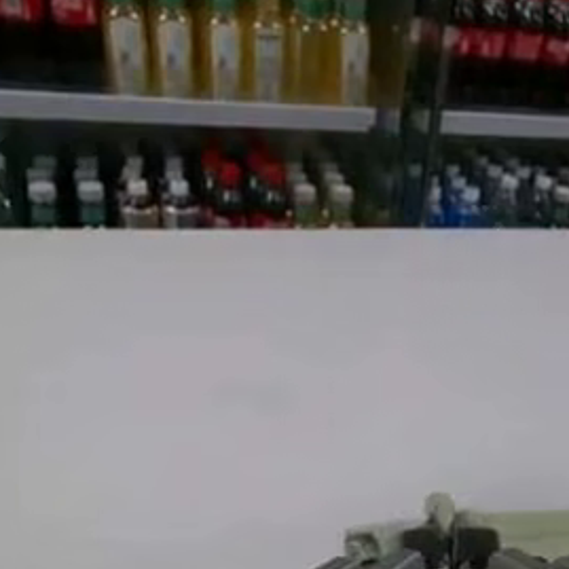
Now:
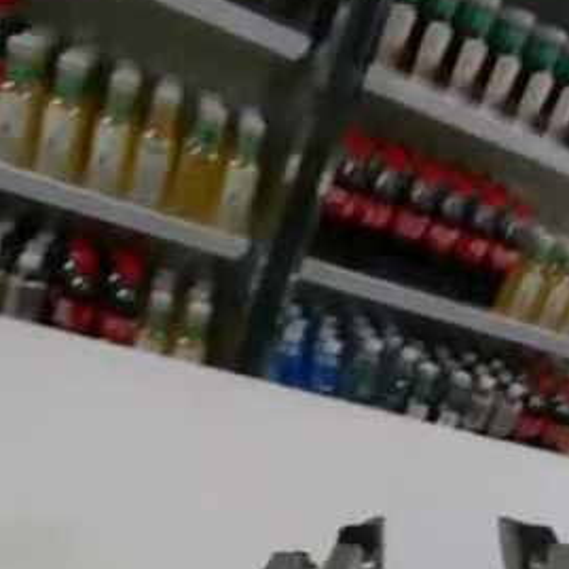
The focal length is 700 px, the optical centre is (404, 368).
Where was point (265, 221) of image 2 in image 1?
[390, 85]
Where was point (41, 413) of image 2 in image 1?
[464, 306]
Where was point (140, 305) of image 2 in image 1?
[287, 203]
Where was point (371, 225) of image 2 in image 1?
[489, 58]
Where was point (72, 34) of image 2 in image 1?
out of view
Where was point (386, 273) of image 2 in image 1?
[509, 106]
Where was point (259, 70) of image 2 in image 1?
out of view
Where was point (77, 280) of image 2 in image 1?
[226, 195]
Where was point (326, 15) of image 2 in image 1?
out of view
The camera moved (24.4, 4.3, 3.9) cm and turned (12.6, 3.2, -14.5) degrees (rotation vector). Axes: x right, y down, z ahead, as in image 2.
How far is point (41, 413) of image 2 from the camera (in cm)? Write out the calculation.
Match in image 1: (464, 306)
Lens distortion: small
Without the rotation = (464, 306) rotated by (-12.6, -3.2, 14.5) degrees = (419, 471)
Disparity in x = 419 − 41 = 378 px
Pixels from centre = 419 − 404 = 15 px
Depth = (focal length × move right − pixels from centre × move ahead) ÷ disparity = (700 × 24.4 − 15 × 3.9) ÷ 378 = (17080 − 58.5) ÷ 378 = 17021.5 ÷ 378 = 45.0 cm
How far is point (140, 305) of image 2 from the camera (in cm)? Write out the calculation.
Match in image 1: (287, 203)
Lens distortion: small
Without the rotation = (287, 203) rotated by (-12.6, -3.2, 14.5) degrees = (276, 329)
Disparity in x = 276 − 140 = 136 px
Pixels from centre = 276 − 404 = -128 px
Depth = (focal length × move right − pixels from centre × move ahead) ÷ disparity = (700 × 24.4 − (-128) × 3.9) ÷ 136 = (17080 − (-499.2)) ÷ 136 = 17579.2 ÷ 136 = 129.3 cm
